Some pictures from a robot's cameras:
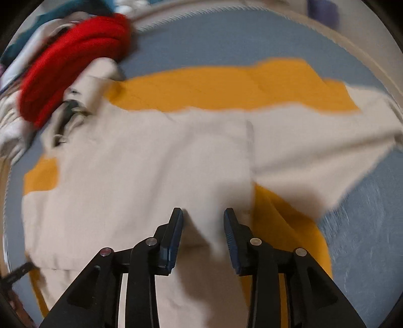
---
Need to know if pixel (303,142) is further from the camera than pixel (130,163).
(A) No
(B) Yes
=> A
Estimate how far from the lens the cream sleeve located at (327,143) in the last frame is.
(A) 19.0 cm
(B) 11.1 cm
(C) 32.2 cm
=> B
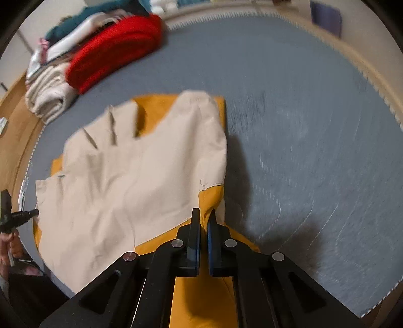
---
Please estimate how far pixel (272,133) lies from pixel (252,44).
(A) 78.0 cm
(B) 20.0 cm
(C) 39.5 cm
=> C
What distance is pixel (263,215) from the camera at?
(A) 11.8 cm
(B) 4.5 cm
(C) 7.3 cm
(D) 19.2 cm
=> D
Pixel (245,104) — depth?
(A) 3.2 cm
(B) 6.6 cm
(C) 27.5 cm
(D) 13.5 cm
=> C
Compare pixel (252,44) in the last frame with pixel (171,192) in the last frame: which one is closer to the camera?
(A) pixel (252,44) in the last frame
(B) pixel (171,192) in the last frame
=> B
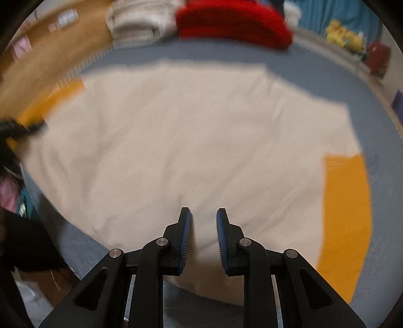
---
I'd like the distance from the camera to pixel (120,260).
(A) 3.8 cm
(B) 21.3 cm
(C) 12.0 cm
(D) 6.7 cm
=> D
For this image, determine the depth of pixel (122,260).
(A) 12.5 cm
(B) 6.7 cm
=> B
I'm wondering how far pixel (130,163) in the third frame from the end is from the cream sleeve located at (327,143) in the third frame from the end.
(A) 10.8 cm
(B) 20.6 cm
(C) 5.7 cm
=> B
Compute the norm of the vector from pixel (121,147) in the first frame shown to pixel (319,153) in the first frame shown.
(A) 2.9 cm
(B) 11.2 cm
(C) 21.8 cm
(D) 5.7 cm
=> C
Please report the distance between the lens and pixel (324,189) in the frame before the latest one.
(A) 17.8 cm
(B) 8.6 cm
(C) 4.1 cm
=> A
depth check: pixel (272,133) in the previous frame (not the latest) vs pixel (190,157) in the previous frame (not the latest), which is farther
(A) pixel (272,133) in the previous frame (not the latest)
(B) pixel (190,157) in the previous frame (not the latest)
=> A
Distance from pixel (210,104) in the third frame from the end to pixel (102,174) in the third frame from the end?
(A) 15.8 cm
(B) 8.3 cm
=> A
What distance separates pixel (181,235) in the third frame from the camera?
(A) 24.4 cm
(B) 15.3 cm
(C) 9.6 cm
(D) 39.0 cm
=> C
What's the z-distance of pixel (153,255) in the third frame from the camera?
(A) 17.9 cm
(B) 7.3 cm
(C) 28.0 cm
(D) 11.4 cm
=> B
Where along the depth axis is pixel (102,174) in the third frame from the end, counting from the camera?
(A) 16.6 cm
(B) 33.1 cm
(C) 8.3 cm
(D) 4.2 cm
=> A
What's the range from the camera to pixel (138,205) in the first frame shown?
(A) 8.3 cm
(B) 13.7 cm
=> B
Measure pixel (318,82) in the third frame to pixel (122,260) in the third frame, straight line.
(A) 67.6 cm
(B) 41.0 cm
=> A
